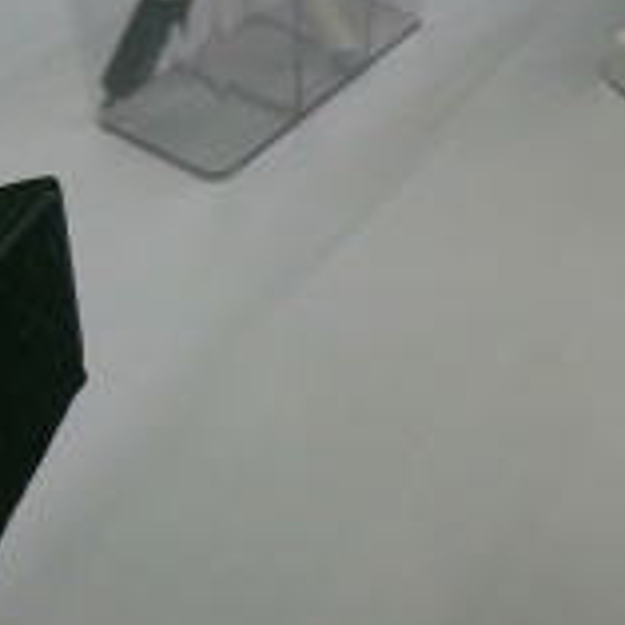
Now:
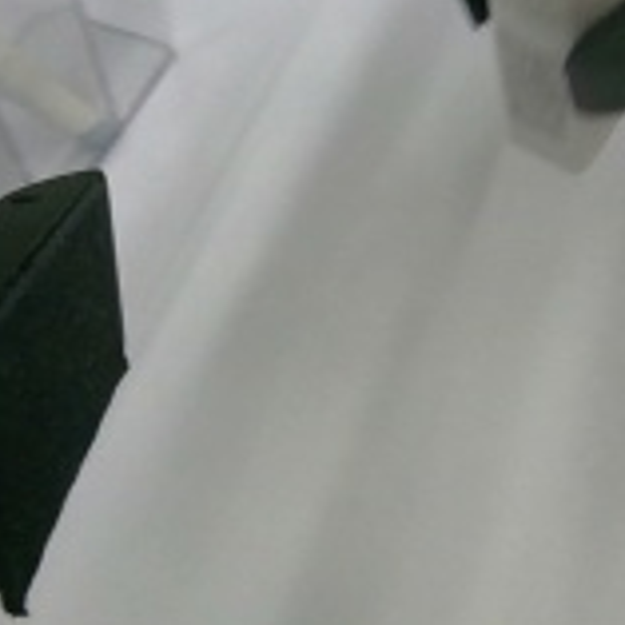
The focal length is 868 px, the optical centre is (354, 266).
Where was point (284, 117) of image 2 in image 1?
[512, 77]
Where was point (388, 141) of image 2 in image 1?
[606, 105]
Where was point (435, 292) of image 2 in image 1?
out of view
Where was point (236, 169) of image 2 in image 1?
[466, 106]
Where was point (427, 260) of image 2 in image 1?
out of view
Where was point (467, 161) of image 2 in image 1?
out of view
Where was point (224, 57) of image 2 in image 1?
[463, 32]
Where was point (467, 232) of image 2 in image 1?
out of view
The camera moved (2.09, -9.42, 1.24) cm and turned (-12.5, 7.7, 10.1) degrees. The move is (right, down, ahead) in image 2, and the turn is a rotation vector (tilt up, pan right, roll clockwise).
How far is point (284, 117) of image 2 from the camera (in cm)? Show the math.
In image 1: (512, 77)
Lens distortion: small
Without the rotation = (512, 77) rotated by (12.5, -7.7, -10.1) degrees = (346, -147)
Disparity in y = -147 - 117 = -264 px
Pixels from centre = -147 - 266 = -413 px
Depth = (focal length * move down - pixels from centre * move ahead) / disparity = (868 * (-9.42) - (-413) * 1.24) / (-264) = (-8176.56 - (-512.12)) / (-264) = -7664.44 / (-264) = 29.0 cm
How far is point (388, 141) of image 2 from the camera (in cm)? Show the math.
In image 1: (606, 105)
Lens distortion: small
Without the rotation = (606, 105) rotated by (12.5, -7.7, -10.1) degrees = (447, -129)
Disparity in y = -129 - 141 = -270 px
Pixels from centre = -129 - 266 = -395 px
Depth = (focal length * move down - pixels from centre * move ahead) / disparity = (868 * (-9.42) - (-395) * 1.24) / (-270) = (-8176.56 - (-489.8)) / (-270) = -7686.76 / (-270) = 28.5 cm
